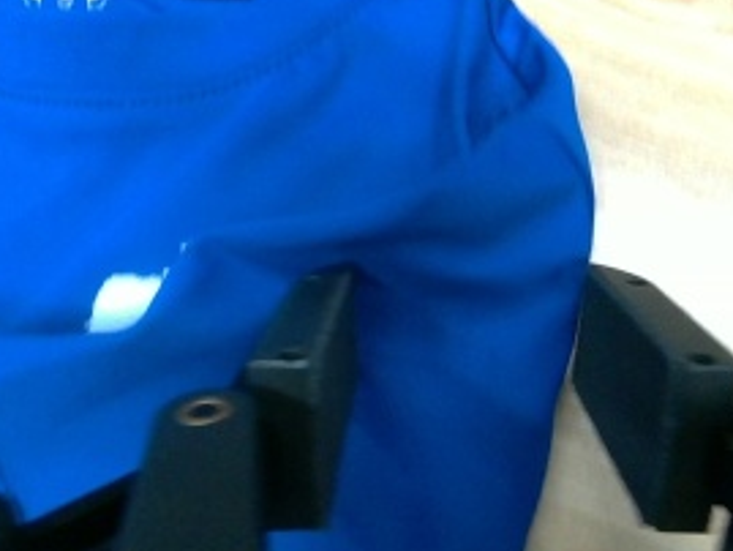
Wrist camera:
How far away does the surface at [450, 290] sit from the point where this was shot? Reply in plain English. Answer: The surface at [450, 290] sits about 9.8 cm away.
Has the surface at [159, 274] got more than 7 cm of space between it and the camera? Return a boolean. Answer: true
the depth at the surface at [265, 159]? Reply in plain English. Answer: The camera is 10.8 cm from the surface at [265, 159].
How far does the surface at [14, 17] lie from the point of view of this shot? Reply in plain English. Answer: Looks like 11.9 cm.
